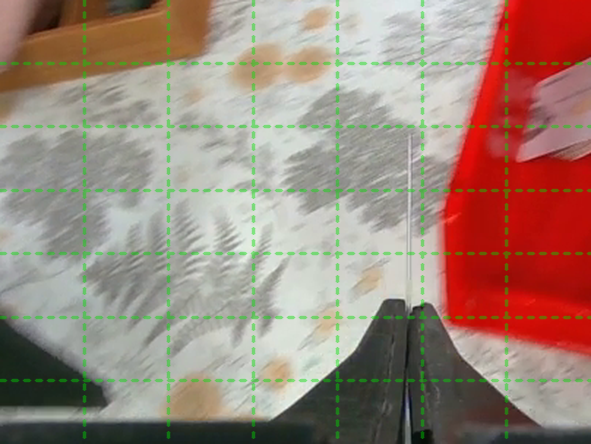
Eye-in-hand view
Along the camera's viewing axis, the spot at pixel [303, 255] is 0.395 m out.
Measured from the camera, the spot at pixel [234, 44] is 0.487 m away.
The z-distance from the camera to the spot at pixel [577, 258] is 0.316 m.
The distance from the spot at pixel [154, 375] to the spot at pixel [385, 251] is 0.164 m.
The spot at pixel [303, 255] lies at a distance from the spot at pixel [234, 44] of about 0.184 m.
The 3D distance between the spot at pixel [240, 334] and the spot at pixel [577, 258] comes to 0.203 m.
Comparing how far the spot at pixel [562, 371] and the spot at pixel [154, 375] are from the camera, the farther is the spot at pixel [154, 375].
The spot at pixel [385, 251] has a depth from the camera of 0.371 m.
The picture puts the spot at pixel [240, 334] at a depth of 0.394 m.
